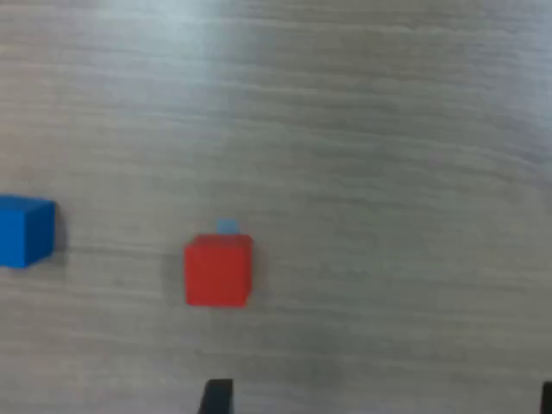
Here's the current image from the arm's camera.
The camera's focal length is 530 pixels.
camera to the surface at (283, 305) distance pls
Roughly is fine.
24 cm

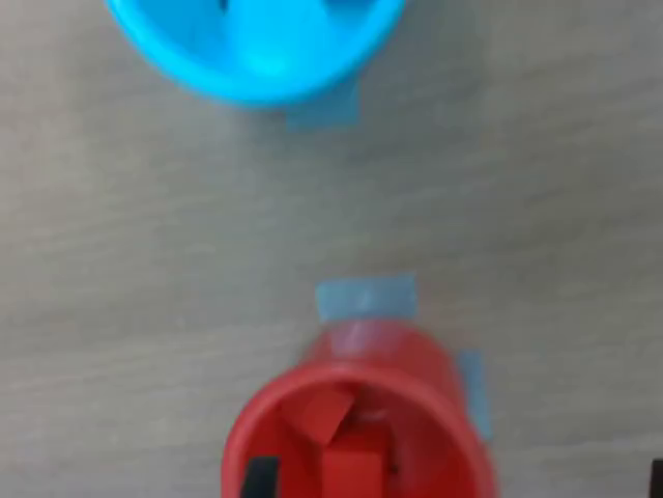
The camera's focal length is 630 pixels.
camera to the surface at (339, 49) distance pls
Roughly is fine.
18 cm

